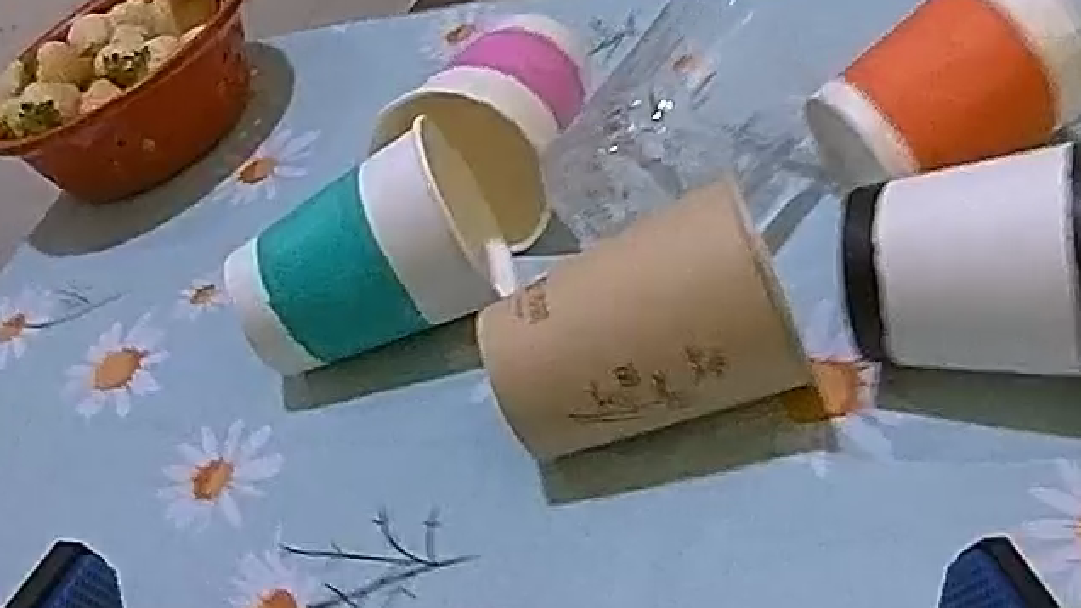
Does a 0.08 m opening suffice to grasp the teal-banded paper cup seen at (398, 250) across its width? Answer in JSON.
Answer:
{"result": true}
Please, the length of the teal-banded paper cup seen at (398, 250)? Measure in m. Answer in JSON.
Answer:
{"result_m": 0.105}
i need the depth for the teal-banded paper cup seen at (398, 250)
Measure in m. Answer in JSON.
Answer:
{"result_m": 0.351}
